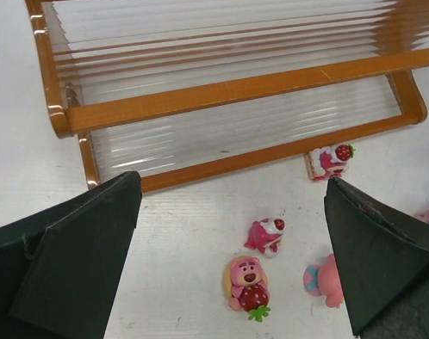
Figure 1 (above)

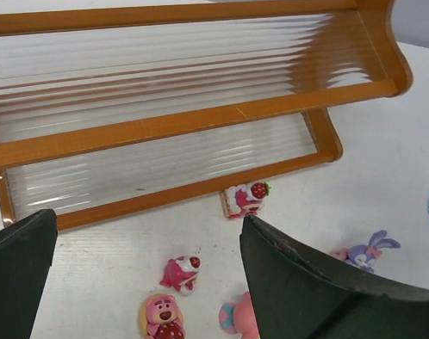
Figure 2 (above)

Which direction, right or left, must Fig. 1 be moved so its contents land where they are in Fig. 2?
Left
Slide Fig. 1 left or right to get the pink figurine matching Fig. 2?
Left
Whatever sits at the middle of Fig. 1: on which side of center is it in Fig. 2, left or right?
Left
